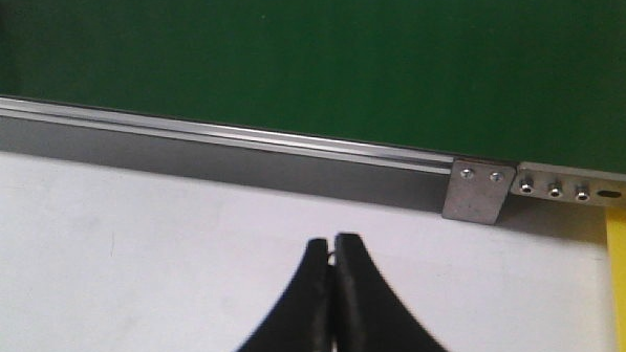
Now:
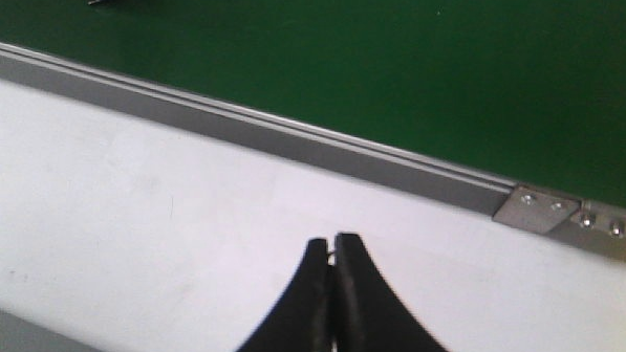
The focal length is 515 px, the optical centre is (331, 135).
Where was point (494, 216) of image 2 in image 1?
[443, 211]
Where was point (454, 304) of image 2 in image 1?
[415, 303]
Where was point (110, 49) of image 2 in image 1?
[47, 82]
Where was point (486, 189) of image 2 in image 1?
[427, 172]
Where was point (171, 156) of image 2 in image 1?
[113, 195]
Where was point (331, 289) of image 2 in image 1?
on the gripper
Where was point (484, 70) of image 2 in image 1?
[411, 65]
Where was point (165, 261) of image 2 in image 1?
[105, 299]
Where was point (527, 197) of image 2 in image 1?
[466, 171]
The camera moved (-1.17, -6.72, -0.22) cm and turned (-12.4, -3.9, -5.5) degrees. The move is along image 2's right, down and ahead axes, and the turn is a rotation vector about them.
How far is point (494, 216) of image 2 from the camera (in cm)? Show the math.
Match in image 1: (443, 211)
Lens distortion: small
With the camera's turn undone = (443, 211) rotated by (12.4, 3.9, 5.5) degrees = (476, 112)
Parallax in y = 112 − 216 = -104 px
Pixels from centre = 112 − 135 = -23 px
Depth = (focal length × move down − pixels from centre × move ahead) ÷ parallax = (515 × (-6.72) − (-23) × (-0.22)) ÷ (-104) = (-3460.8 − 5.06) ÷ (-104) = -3465.86 ÷ (-104) = 33.3 cm
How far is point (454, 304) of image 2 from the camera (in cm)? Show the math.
Match in image 1: (415, 303)
Lens distortion: small
With the camera's turn undone = (415, 303) rotated by (12.4, 3.9, 5.5) degrees = (436, 196)
Parallax in y = 196 − 304 = -108 px
Pixels from centre = 196 − 135 = 61 px
Depth = (focal length × move down − pixels from centre × move ahead) ÷ parallax = (515 × (-6.72) − 61 × (-0.22)) ÷ (-108) = (-3460.8 − (-13.42)) ÷ (-108) = -3447.38 ÷ (-108) = 31.9 cm
